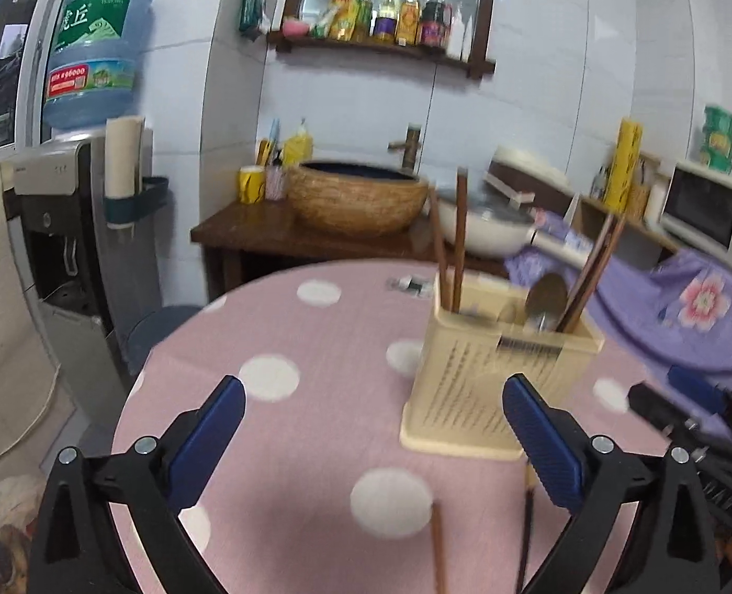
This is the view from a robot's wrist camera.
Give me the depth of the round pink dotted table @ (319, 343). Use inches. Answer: Looks like 16.1 inches.
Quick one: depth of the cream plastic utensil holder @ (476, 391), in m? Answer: Approximately 0.239 metres.
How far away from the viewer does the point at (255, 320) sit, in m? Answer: I'd estimate 0.432 metres.
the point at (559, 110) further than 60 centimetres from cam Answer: Yep
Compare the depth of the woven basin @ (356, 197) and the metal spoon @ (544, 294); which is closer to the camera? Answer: Pretty sure it's the metal spoon.
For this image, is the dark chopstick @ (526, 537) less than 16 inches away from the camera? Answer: Yep
